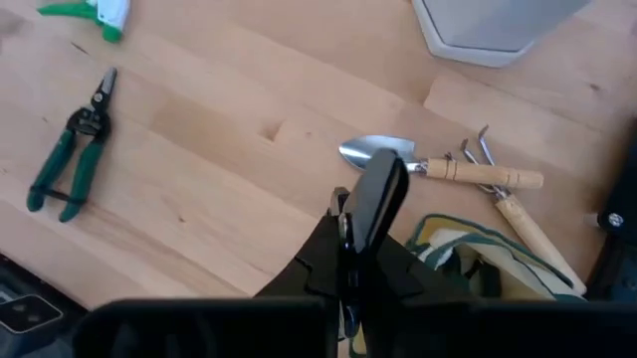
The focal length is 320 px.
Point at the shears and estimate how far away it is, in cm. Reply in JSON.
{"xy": [72, 148], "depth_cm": 34.2}
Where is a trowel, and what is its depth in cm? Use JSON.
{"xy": [438, 165], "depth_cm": 28.6}
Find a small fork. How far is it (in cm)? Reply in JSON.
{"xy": [508, 199], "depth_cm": 27.5}
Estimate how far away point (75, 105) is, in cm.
35.3
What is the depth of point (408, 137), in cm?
30.7
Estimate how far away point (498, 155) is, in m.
0.295
